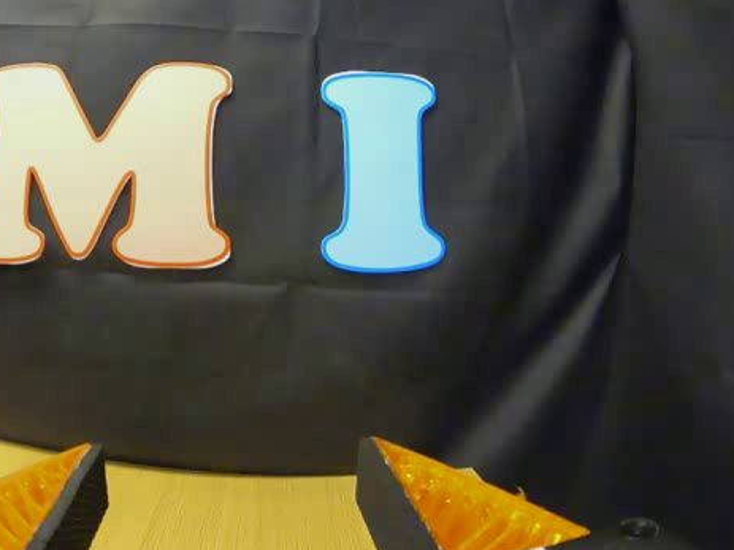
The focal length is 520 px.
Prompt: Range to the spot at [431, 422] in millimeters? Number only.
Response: 840

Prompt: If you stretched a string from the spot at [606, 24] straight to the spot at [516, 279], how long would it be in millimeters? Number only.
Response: 632

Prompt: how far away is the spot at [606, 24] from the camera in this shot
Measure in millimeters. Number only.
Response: 857

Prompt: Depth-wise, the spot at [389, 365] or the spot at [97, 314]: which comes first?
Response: spot at [97, 314]

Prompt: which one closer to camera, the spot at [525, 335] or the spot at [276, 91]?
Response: spot at [276, 91]

